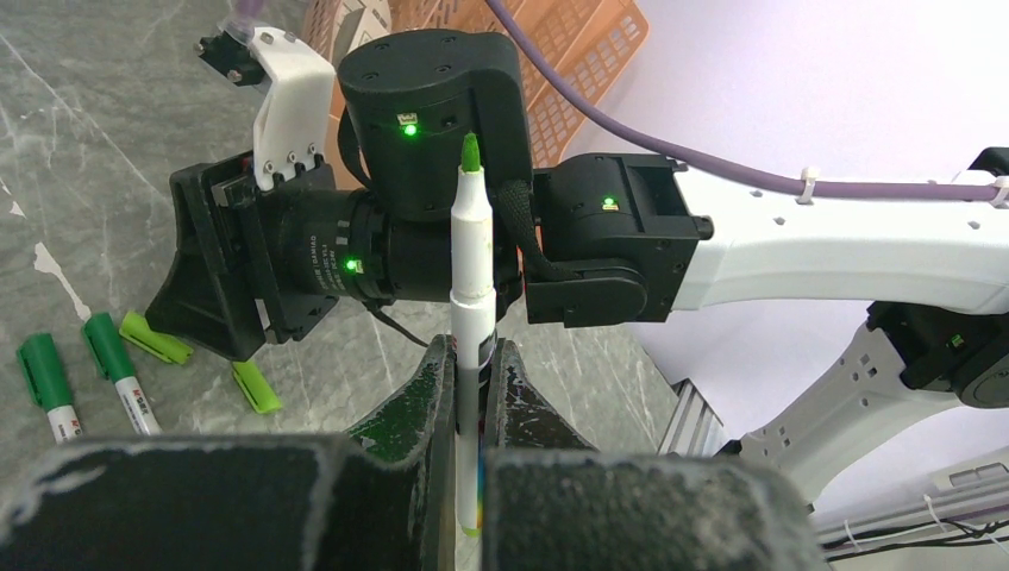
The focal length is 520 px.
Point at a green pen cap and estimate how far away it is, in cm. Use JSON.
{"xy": [102, 342], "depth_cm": 28.2}
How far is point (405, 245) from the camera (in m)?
0.24
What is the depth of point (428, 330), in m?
0.48
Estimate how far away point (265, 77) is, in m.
0.23
